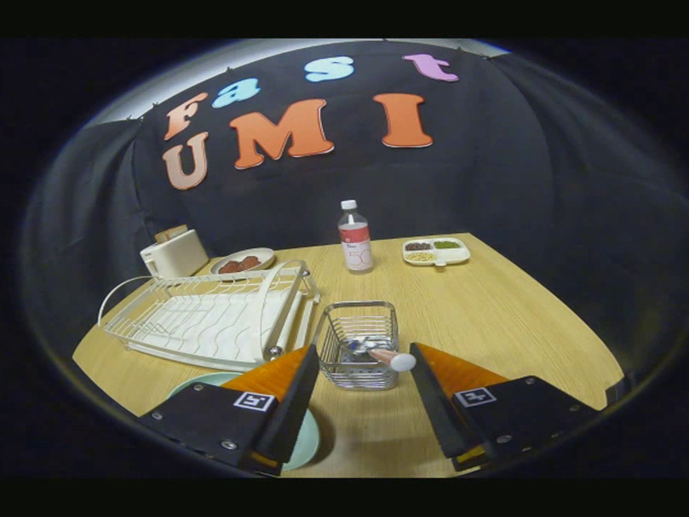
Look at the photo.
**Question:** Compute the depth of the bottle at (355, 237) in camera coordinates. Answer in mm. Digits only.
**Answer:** 453

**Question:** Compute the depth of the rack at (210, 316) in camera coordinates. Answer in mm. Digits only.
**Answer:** 399

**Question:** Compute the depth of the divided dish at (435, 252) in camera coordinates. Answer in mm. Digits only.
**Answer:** 510

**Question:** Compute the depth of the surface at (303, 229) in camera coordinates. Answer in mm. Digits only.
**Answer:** 711

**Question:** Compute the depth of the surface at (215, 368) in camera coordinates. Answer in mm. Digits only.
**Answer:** 262

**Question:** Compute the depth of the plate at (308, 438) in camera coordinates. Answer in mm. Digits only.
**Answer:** 164

